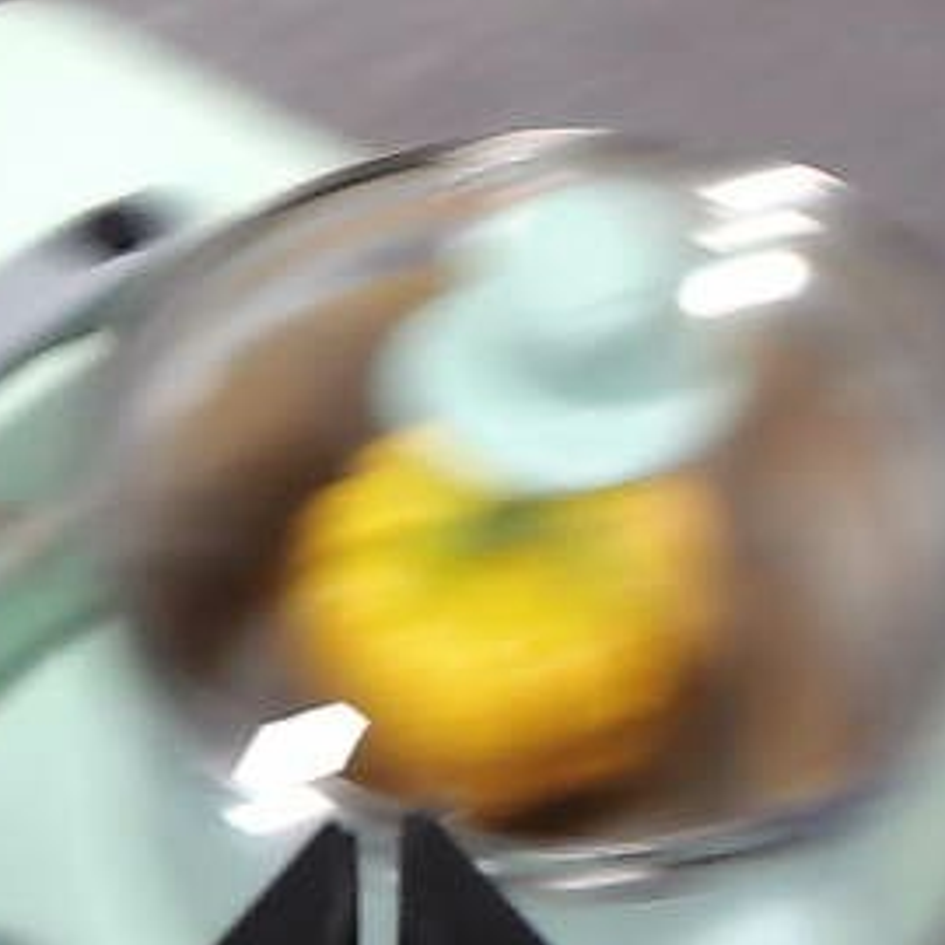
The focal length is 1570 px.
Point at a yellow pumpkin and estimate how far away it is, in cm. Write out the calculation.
Pixel: (519, 642)
Opposite edges: (285, 595), (699, 666)
Apparent size = sqrt((699 - 285)^2 + (666 - 595)^2) = 420 px
Physical size: about 8.4 cm
Distance from the camera = focal length * physical size / apparent size = 1570 * 8.4 / 420 = 31.4 cm
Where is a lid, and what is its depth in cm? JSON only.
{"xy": [579, 484], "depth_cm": 23.5}
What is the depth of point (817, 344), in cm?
28.8
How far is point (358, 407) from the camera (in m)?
0.323
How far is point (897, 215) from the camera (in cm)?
52.8
